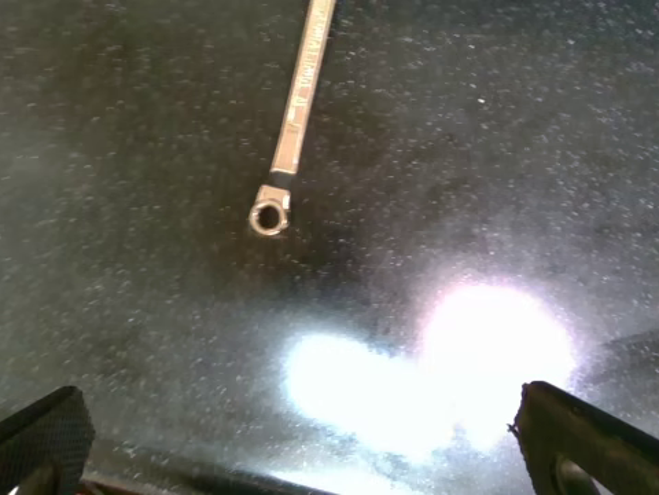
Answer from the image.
Say whether the wrench is less than 4 inches from the pincer tips.
A. Yes
B. No
Answer: B
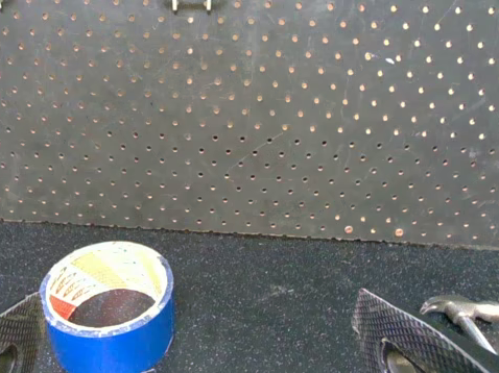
Say whether the hammer at 462,311 is less than 30 inches from the pincer tips.
A. No
B. Yes
Answer: B
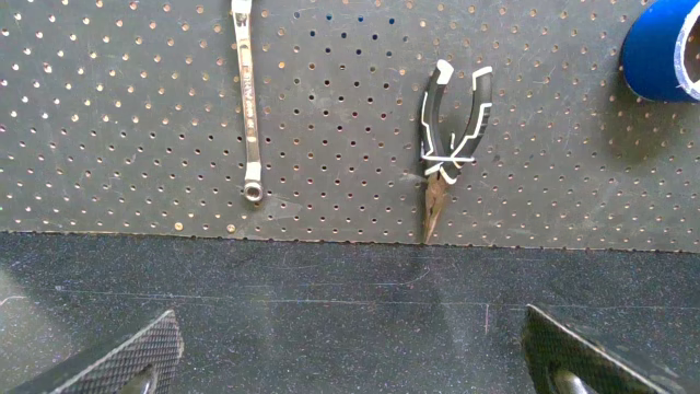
Say whether the pegboard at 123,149 is less than 6 inches from the pincer tips.
A. No
B. Yes
Answer: A
